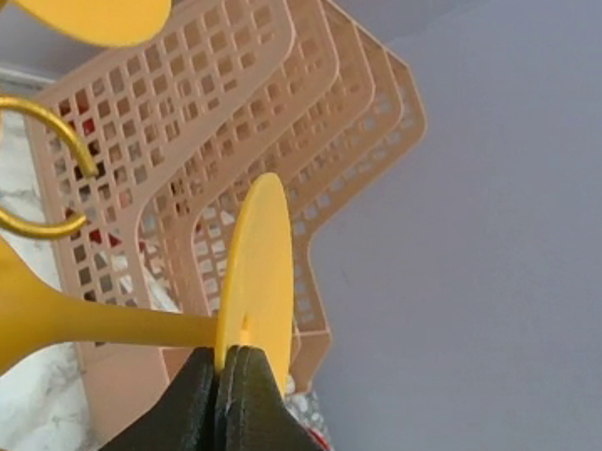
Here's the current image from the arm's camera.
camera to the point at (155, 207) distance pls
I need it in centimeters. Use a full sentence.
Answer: The distance from the camera to the point at (155, 207) is 68 cm.
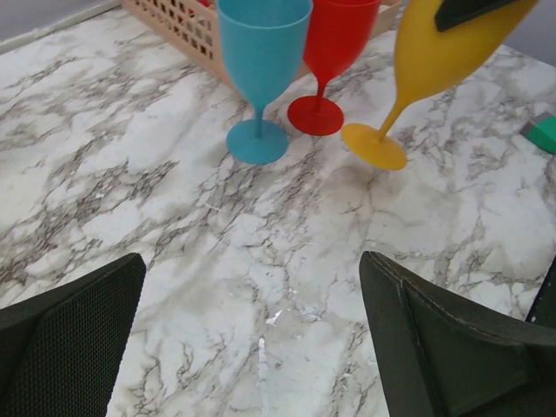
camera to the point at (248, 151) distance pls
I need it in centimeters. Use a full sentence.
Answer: The distance from the camera to the point at (248, 151) is 44 cm.
